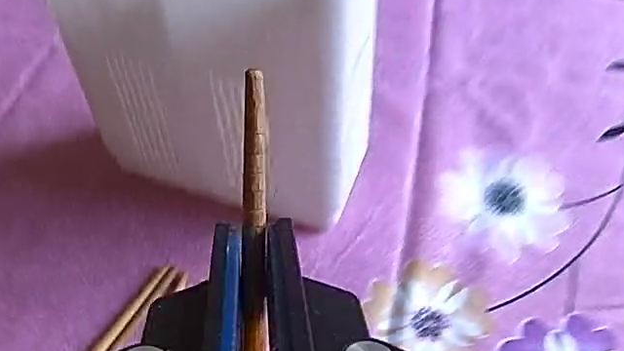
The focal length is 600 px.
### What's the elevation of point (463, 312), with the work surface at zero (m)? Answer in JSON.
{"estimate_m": 0.000}

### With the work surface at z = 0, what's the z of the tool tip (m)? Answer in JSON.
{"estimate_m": 0.137}

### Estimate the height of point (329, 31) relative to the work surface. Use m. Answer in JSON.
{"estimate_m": 0.128}

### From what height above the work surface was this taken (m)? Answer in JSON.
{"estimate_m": 0.252}

